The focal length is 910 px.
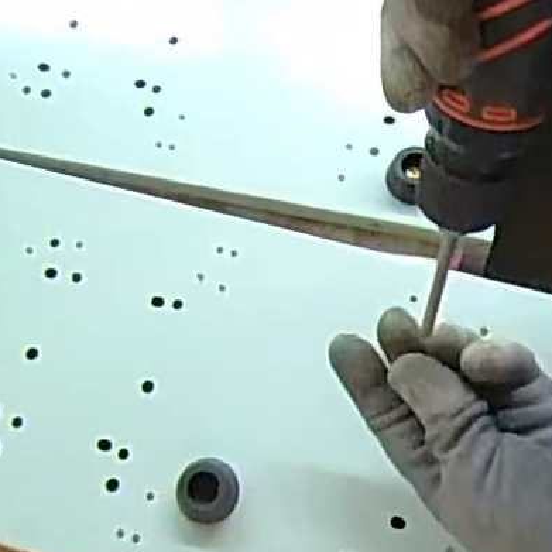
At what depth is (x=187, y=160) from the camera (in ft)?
1.73

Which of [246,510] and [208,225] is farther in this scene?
[208,225]

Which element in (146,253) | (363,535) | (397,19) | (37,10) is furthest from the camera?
(37,10)

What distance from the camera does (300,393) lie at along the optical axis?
477mm

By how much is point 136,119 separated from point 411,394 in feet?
0.84

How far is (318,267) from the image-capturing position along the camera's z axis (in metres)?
0.50

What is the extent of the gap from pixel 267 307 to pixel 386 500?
0.12 meters

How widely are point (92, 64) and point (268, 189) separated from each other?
14.1 cm

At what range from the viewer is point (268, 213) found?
52.3 cm

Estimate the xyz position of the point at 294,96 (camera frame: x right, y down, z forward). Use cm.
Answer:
(1.1, -10.8, 54.0)

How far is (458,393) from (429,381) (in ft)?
0.04

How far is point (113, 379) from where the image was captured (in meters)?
0.49

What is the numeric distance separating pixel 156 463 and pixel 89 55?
0.25 m

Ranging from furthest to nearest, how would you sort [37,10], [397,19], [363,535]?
[37,10]
[363,535]
[397,19]

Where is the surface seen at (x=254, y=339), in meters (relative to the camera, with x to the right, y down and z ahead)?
(-0.011, 0.034, 0.487)

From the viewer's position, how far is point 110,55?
0.55 m

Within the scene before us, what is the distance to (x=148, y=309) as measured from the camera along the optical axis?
49.8 cm

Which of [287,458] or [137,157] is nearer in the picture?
[287,458]

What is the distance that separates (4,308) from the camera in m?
0.51

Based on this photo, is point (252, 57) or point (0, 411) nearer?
point (0, 411)

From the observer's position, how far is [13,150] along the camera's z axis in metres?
0.54

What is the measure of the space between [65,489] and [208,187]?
180mm

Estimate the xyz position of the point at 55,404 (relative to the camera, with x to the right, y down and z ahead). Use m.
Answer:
(-0.116, 0.067, 0.486)
